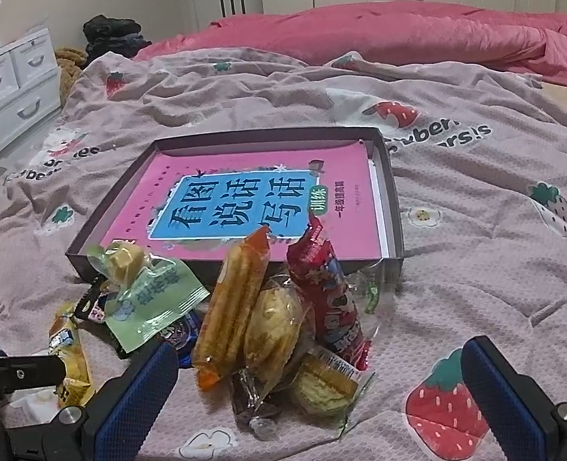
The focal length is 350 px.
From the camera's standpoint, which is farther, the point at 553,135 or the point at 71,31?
the point at 71,31

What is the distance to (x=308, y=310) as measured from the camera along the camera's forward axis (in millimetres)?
183

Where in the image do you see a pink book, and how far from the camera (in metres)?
(265, 201), 0.355 metres

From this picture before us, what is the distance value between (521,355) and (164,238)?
0.321 m

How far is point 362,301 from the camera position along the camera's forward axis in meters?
0.218

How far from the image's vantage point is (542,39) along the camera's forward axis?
65.9cm

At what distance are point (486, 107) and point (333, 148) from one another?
268mm

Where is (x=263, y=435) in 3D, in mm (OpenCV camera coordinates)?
(-14, 120, 177)

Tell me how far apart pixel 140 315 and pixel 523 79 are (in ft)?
2.584

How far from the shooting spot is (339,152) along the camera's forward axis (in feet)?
1.341

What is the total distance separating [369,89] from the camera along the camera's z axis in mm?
517

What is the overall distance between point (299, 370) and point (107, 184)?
0.361 m

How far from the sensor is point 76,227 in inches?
14.92

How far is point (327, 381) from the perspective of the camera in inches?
7.11

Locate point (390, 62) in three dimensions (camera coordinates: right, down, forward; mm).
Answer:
(238, -391, 699)

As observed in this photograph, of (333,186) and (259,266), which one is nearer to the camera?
(259,266)

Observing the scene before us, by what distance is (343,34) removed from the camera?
27.65 inches

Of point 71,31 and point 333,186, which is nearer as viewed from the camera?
point 333,186

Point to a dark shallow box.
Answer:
(386,180)
